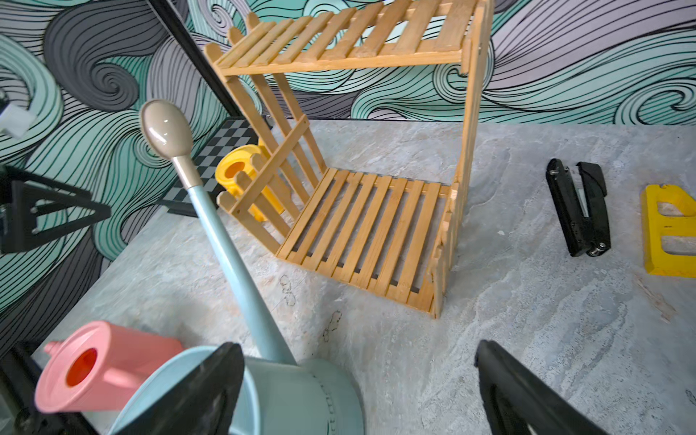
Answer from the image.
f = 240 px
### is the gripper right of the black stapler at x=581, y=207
No.

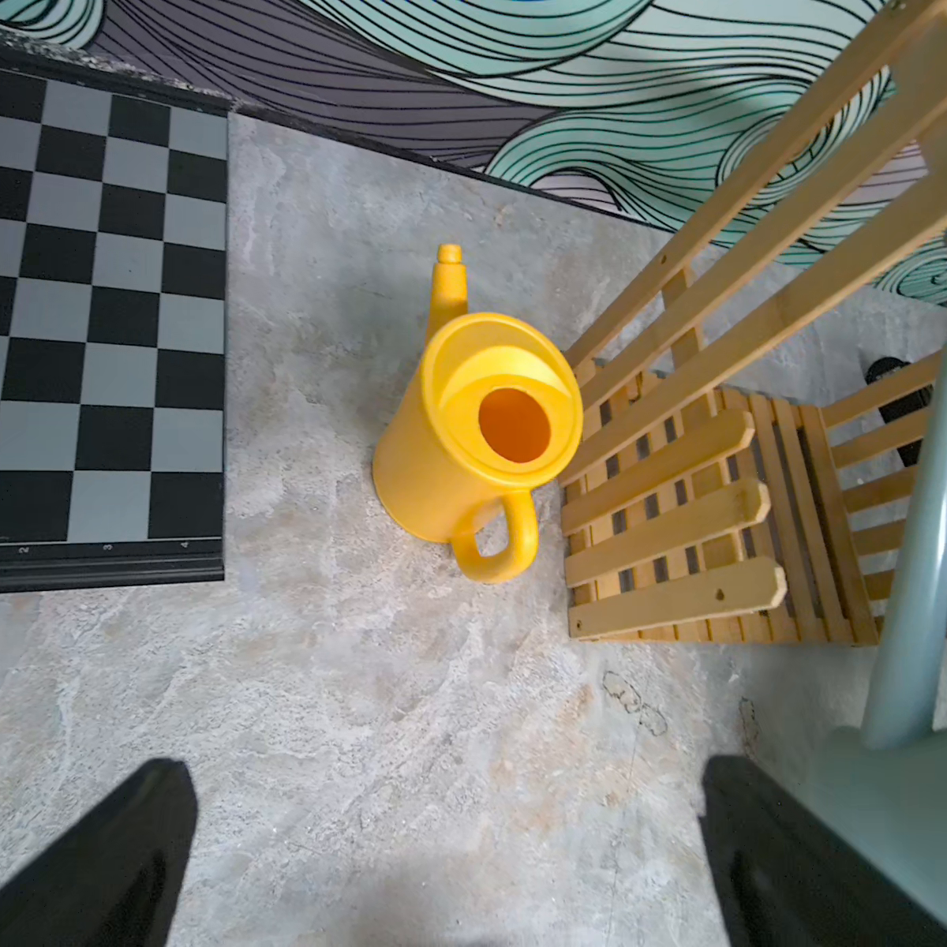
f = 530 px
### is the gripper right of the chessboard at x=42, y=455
Yes.

